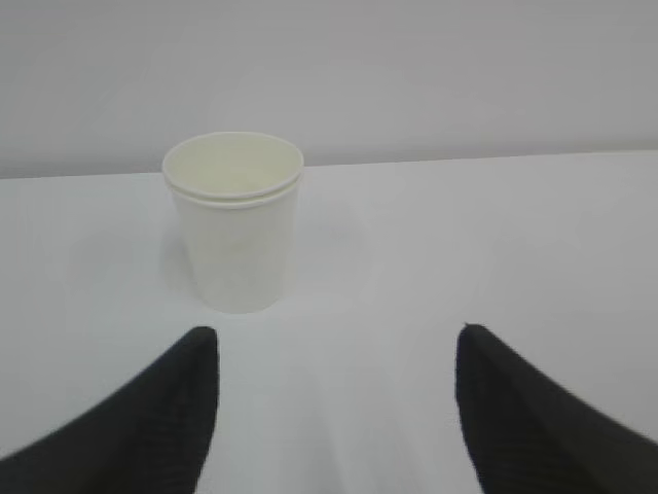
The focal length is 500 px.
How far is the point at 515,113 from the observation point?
1.576ft

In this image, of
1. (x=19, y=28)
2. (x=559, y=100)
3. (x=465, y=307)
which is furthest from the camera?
(x=559, y=100)

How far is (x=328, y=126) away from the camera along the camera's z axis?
0.456 metres

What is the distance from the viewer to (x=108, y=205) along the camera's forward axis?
0.383 meters

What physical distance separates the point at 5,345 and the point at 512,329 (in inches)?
10.74

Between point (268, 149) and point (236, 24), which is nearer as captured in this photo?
point (268, 149)

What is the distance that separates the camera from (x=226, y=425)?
22.9cm

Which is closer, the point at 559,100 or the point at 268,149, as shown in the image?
the point at 268,149

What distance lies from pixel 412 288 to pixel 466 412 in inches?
8.40

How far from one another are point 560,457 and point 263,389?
193 millimetres

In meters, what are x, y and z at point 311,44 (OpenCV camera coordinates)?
(-0.015, -0.150, 0.410)

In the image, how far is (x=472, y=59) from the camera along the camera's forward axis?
0.439 m

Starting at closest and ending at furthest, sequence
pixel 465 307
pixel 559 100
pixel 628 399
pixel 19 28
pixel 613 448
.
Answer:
pixel 613 448
pixel 628 399
pixel 465 307
pixel 19 28
pixel 559 100

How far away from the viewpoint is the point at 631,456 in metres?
0.067

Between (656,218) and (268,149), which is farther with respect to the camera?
(656,218)

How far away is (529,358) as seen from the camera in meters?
0.272

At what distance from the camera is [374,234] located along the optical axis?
1.198 ft

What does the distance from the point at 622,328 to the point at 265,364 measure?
0.674 feet

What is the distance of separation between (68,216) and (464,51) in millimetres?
341

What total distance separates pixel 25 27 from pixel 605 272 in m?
0.439

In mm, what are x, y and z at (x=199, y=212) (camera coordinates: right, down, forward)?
(-63, -9, 248)

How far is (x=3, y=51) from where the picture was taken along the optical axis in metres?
0.376

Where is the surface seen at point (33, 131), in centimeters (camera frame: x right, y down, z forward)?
(-24.1, -8.1, 41.7)
